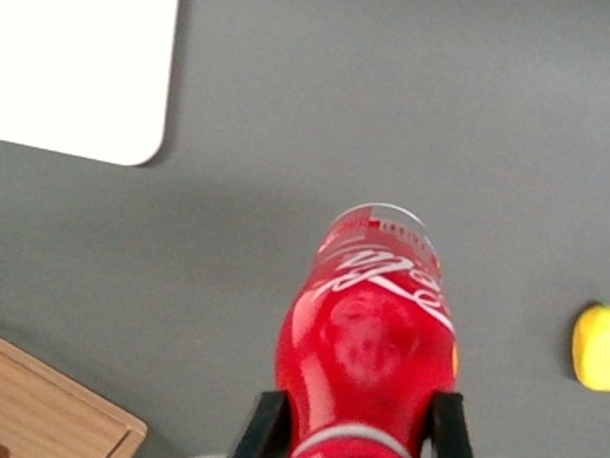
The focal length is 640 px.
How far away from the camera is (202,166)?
1.956ft

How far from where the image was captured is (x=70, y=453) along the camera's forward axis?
0.608 meters

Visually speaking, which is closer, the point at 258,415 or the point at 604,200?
the point at 258,415

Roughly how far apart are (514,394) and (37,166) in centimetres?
50.2

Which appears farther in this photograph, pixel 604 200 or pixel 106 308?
pixel 106 308

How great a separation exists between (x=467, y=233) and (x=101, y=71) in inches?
14.03

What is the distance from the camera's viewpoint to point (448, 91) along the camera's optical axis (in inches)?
21.26

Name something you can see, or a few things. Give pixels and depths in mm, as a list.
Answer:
- tray (14, 10): 583 mm
- coke bottle (362, 357): 146 mm

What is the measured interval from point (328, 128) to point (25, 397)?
1.245ft

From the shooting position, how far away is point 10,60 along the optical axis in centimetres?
59.6

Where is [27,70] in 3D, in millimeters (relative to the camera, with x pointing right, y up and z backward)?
(-244, 142, -596)

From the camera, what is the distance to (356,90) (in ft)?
1.815

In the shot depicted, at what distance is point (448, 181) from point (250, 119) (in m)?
0.185

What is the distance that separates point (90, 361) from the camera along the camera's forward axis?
67.3 centimetres

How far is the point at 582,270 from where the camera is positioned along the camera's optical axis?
0.562 m

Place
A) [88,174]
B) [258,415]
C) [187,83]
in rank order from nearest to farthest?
[258,415], [187,83], [88,174]

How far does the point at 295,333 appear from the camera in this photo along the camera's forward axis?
0.164 meters

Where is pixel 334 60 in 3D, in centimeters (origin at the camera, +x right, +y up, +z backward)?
(2.6, 14.6, -55.0)
